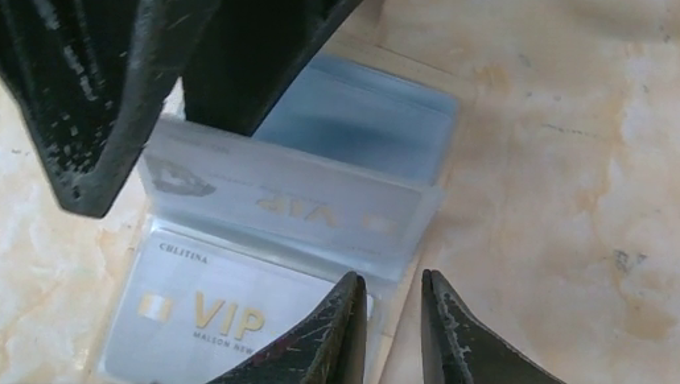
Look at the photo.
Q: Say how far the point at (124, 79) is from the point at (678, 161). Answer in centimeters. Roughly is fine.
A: 20 centimeters
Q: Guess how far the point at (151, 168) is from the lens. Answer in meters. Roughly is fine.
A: 0.20 meters
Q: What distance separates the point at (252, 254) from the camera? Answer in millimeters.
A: 217 millimeters
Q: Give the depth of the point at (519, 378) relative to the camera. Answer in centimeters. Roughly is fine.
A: 8 centimeters
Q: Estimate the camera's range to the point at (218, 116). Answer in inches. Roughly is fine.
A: 7 inches
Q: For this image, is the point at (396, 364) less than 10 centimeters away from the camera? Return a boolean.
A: false
